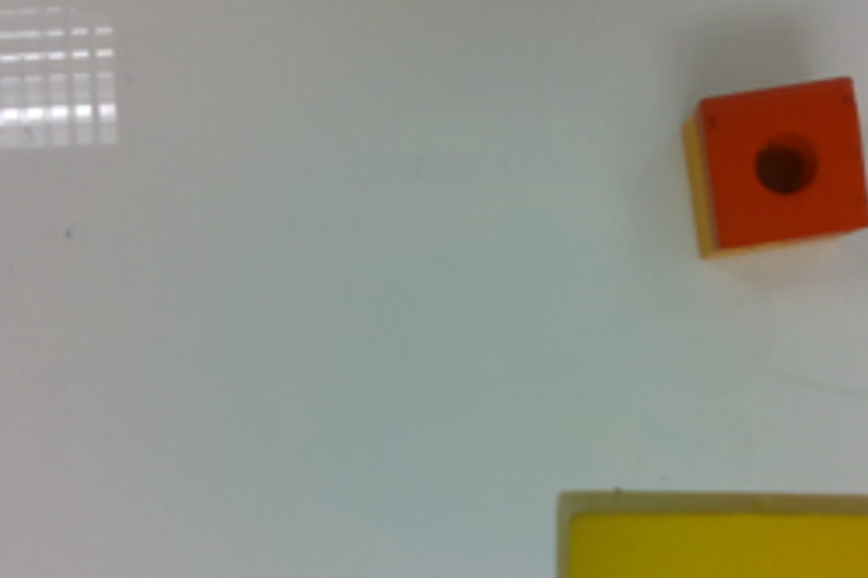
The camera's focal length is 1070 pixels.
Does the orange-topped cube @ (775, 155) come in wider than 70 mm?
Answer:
No
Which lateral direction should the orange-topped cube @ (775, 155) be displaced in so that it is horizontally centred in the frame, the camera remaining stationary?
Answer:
Left
